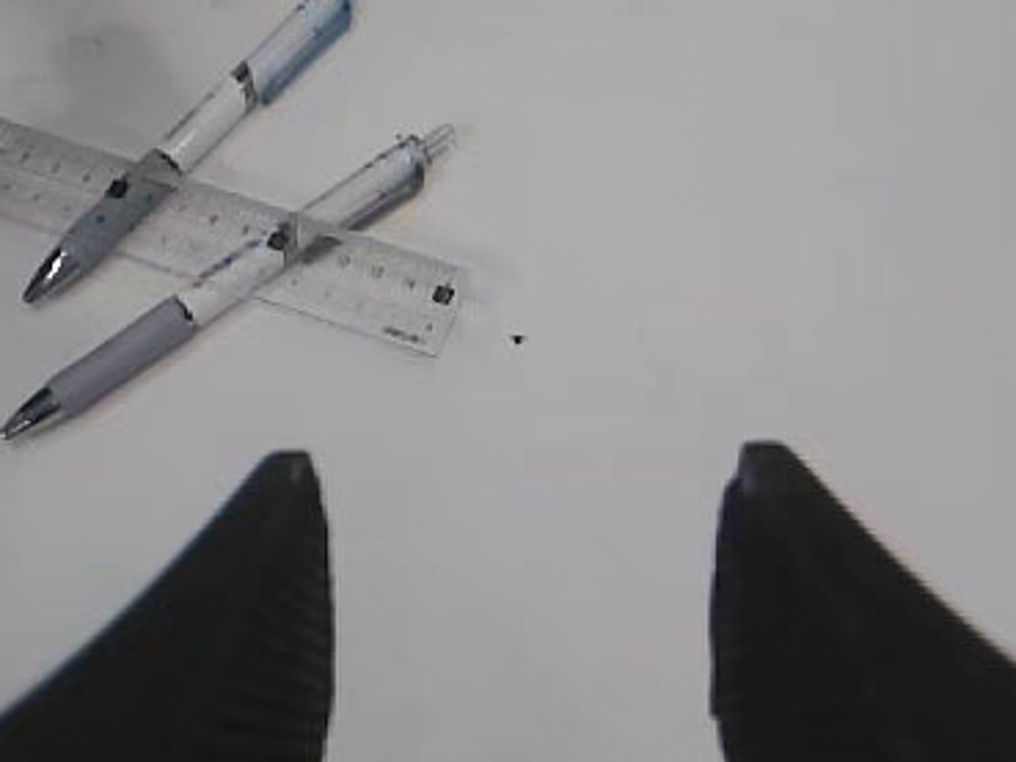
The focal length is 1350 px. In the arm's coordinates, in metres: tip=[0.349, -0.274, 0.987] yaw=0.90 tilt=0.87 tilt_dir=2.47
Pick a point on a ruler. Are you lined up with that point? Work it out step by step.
Ruler: at (37, 180)
Spot straight below the gripper: (500, 718)
Error right in the image ≈ -0.132 m
Error up in the image ≈ 0.150 m
Image right, in the arm's axes = (cos(yaw), sin(yaw)) = (cos(0.90), sin(0.90)) = (0.622, 0.783)
Image up, in the arm's axes = (-sin(yaw), cos(yaw)) = (-0.783, 0.622)
Move = error right × image right + error up × image up = -0.132 × (0.622, 0.783) + 0.150 × (-0.783, 0.622) = (-0.200, -0.010) m
Goal = tip + move = (0.349, -0.274) + (-0.200, -0.010) = (0.149, -0.284) m
Length of the move = √((-0.200)² + (-0.010)²) = 0.200 m
Lined up (within 0.02 m)? 0.200 ≥ 0.02, so no
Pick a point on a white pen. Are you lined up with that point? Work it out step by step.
White pen: at (318, 23)
Spot straight below the gripper: (500, 718)
Error right in the image ≈ -0.055 m
Error up in the image ≈ 0.208 m
Image right, in the arm's axes = (cos(yaw), sin(yaw)) = (cos(0.90), sin(0.90)) = (0.622, 0.783)
Image up, in the arm's axes = (-sin(yaw), cos(yaw)) = (-0.783, 0.622)
Move = error right × image right + error up × image up = -0.055 × (0.622, 0.783) + 0.208 × (-0.783, 0.622) = (-0.197, 0.086) m
Goal = tip + move = (0.349, -0.274) + (-0.197, 0.086) = (0.152, -0.188) m
Length of the move = √((-0.197)² + 0.086²) = 0.215 m
Lined up (within 0.02 m)? 0.215 ≥ 0.02, so no
